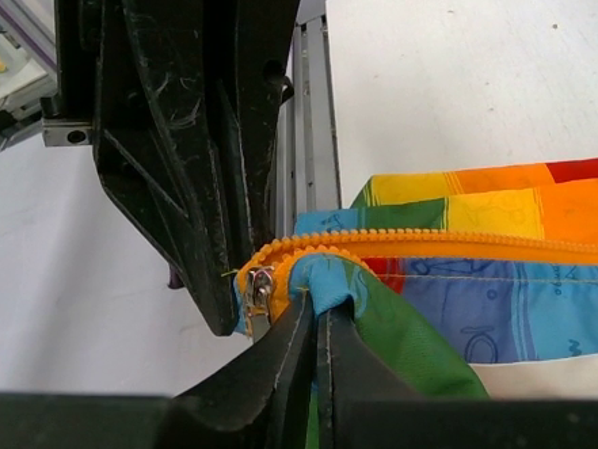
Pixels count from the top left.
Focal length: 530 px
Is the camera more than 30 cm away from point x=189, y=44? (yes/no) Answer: no
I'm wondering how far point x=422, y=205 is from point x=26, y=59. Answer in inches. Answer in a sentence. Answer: The estimated distance from point x=422, y=205 to point x=26, y=59 is 36.3 in.
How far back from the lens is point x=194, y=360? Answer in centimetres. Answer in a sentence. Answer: Point x=194, y=360 lies at roughly 40.0 cm from the camera.
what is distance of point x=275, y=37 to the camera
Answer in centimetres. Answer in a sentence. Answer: The distance from the camera to point x=275, y=37 is 16.5 cm.
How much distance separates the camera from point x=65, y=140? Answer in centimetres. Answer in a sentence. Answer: The distance from the camera to point x=65, y=140 is 20.0 cm.
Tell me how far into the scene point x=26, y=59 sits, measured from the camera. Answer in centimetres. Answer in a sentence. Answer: Along the camera's viewing axis, point x=26, y=59 is 100.4 cm out.
